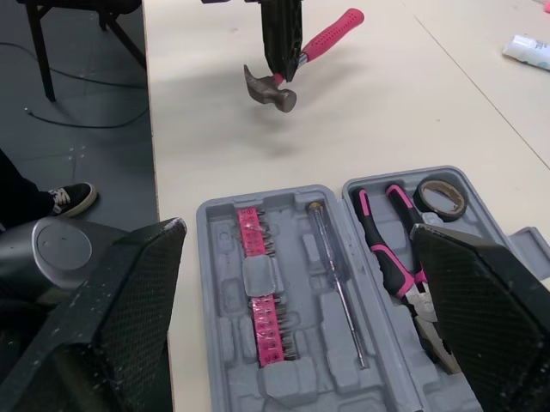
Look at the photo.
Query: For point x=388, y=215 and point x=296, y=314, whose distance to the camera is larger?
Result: point x=388, y=215
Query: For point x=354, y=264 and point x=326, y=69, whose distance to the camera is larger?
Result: point x=326, y=69
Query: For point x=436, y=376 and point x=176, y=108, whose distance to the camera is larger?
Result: point x=176, y=108
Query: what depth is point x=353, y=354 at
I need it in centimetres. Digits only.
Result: 22.3
